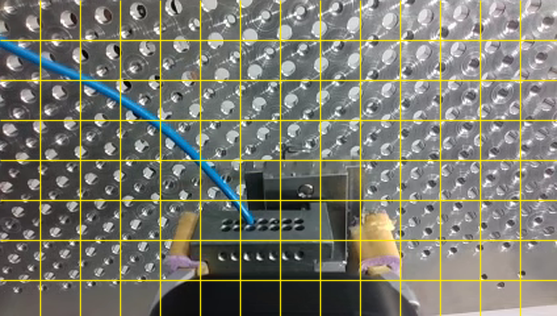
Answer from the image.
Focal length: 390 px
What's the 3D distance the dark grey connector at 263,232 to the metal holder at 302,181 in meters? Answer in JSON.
{"result_m": 0.02}
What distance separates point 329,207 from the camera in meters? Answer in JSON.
{"result_m": 0.13}
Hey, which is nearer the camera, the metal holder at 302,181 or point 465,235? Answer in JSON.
{"result": "metal holder at 302,181"}
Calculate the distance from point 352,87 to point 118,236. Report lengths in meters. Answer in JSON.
{"result_m": 0.19}
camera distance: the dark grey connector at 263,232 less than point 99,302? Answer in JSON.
{"result": true}
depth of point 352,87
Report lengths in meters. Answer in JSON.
{"result_m": 0.24}
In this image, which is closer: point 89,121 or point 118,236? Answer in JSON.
{"result": "point 89,121"}
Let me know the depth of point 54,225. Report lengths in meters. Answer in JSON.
{"result_m": 0.28}
